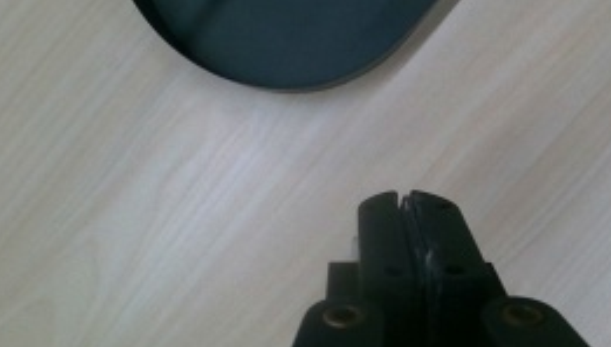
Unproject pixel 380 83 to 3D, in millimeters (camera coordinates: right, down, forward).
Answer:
(38, -45, 254)

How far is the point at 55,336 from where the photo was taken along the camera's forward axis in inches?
11.29

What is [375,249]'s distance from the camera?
0.295ft

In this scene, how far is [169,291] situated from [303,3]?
16.4 centimetres

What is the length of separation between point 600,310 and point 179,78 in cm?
24.8

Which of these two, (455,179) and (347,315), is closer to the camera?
(347,315)

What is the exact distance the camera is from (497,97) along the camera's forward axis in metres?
0.248

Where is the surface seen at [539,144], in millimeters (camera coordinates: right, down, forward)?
(118, -15, 247)

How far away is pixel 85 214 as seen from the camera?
0.913 feet

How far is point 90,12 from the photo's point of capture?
268mm

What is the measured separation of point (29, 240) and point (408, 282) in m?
0.261

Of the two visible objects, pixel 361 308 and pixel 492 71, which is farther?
pixel 492 71

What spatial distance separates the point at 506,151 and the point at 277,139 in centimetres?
11.6

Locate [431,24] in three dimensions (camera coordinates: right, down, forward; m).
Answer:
(0.063, -0.073, 0.249)

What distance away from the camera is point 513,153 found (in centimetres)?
24.8

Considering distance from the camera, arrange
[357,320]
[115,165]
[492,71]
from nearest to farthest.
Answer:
[357,320] < [492,71] < [115,165]

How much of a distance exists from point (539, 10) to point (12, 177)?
0.281 metres

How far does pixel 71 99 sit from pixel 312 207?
0.134 metres

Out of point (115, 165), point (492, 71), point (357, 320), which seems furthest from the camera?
point (115, 165)

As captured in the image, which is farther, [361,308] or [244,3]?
[244,3]

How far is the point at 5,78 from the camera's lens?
10.87 inches

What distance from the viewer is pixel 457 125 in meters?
0.251

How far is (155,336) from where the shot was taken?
280 millimetres
